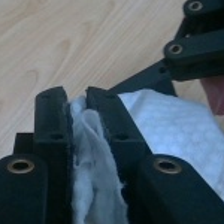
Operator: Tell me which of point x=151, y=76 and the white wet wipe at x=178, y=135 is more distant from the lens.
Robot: point x=151, y=76
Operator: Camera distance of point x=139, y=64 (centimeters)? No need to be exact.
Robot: about 29 cm
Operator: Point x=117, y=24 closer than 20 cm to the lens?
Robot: no
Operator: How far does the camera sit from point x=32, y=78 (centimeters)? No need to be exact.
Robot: about 26 cm
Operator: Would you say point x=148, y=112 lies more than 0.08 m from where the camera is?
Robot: yes
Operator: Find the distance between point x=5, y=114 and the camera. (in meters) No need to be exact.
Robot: about 0.23 m
